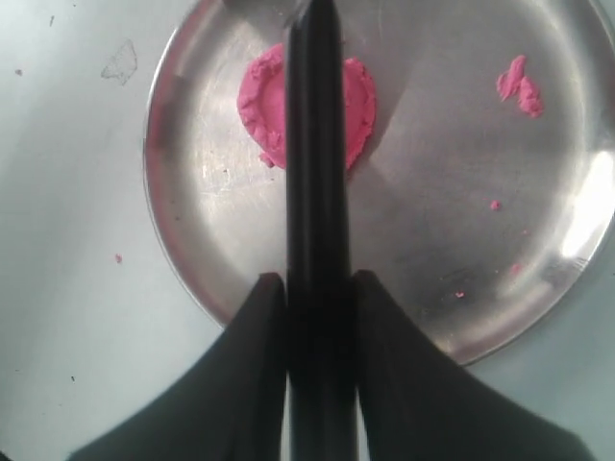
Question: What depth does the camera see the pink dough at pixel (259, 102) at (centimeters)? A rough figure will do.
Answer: 28cm

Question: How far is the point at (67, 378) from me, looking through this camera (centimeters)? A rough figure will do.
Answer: 32cm

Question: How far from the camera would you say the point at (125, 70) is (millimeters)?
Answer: 344mm

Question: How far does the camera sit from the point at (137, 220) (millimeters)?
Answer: 322mm

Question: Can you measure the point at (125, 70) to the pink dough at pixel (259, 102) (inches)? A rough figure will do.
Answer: 5in

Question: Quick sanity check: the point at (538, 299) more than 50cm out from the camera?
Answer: no

